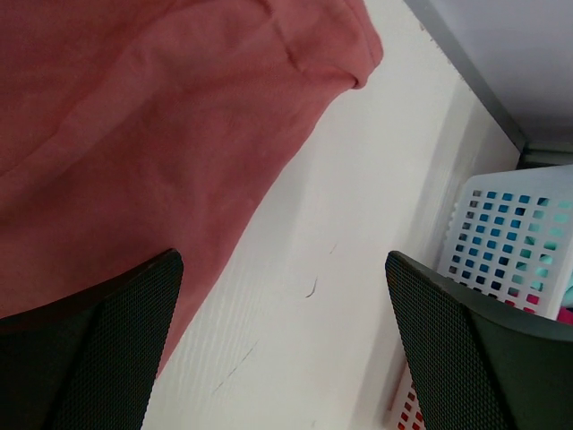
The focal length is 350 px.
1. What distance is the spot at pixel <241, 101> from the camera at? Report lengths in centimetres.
16 centimetres.
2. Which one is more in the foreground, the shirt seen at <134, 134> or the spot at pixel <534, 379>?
The spot at pixel <534, 379>.
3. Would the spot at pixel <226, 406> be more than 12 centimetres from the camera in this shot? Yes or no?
Yes.
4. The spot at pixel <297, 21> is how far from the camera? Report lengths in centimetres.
16 centimetres.
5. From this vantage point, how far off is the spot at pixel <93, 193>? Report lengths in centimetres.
13 centimetres.
